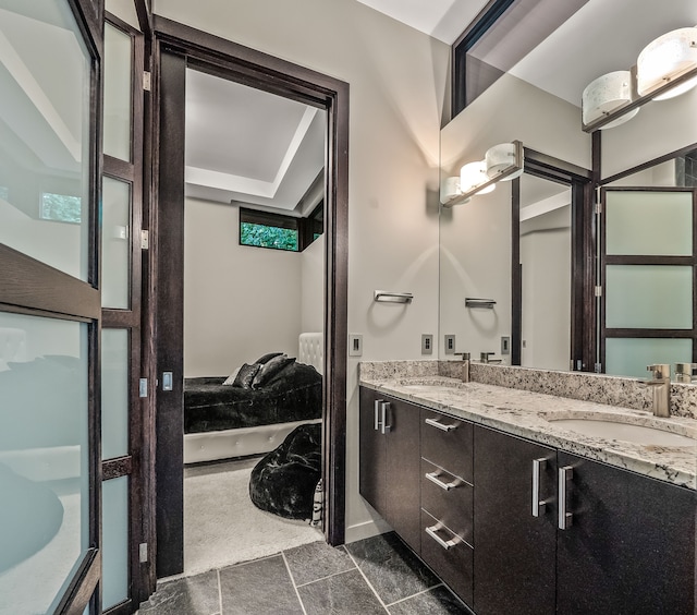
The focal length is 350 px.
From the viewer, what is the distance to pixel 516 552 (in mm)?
1016

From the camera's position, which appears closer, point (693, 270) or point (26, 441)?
point (26, 441)

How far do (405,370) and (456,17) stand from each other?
2197mm

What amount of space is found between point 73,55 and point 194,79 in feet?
7.39

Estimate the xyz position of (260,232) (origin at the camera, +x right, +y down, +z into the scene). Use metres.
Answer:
(-1.27, -1.08, 5.06)

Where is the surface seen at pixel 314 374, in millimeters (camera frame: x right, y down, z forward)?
(-330, 644, 3357)

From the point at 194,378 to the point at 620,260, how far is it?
164 inches

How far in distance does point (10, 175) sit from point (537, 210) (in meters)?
2.01

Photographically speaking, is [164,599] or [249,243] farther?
[249,243]

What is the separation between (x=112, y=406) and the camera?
55.4 inches

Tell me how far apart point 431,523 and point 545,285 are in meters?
1.23

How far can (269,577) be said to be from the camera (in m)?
1.64

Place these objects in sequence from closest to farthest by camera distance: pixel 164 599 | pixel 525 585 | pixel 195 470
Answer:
pixel 525 585, pixel 164 599, pixel 195 470

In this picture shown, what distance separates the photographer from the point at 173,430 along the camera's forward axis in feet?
5.29

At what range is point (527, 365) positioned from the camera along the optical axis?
5.84 ft

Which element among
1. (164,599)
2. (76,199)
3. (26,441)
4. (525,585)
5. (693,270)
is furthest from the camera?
(164,599)

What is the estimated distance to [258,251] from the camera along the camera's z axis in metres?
4.99

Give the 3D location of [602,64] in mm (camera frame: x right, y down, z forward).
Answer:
(1062, -1012, 1459)

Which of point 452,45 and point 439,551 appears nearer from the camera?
point 439,551

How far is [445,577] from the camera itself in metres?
1.31

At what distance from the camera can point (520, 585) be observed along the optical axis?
1.00 meters

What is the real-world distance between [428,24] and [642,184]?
5.54 ft

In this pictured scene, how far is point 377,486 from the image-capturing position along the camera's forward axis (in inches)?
70.8
